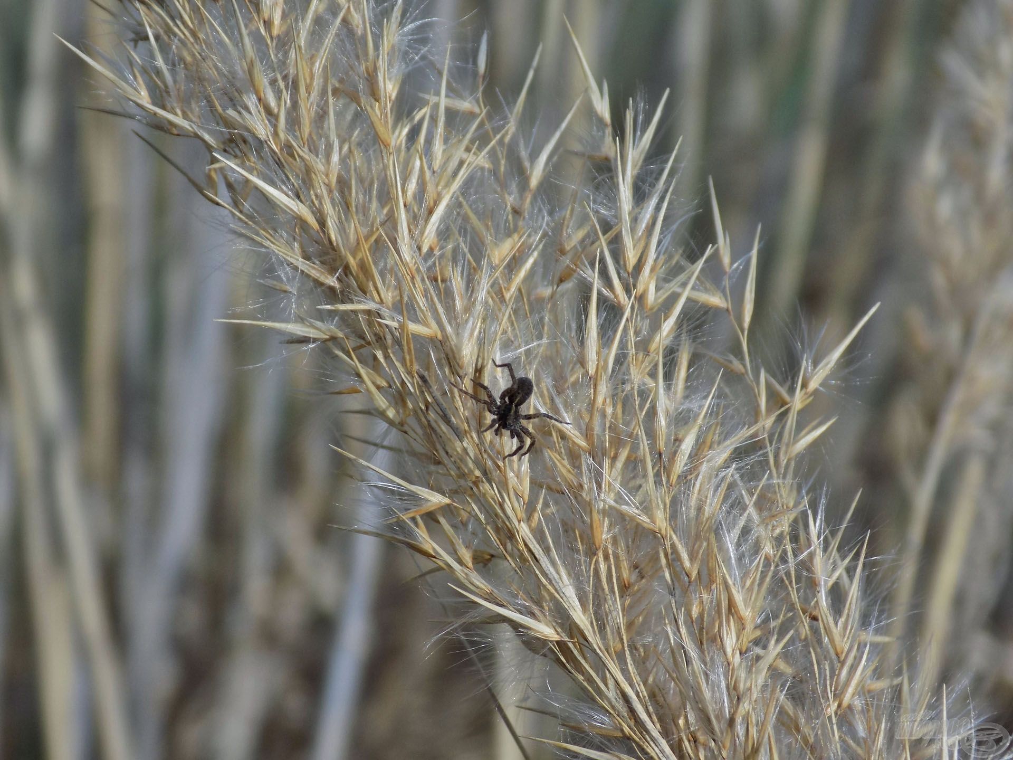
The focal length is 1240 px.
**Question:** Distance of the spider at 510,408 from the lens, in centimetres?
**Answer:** 16.8 cm

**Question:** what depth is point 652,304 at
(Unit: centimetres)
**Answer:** 17.0 cm

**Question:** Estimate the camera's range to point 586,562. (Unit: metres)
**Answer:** 0.163 m

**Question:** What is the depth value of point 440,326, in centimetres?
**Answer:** 16.1 cm

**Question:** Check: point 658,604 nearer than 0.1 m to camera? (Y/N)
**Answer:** N

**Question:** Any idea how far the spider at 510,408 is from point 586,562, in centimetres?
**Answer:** 2.3 cm

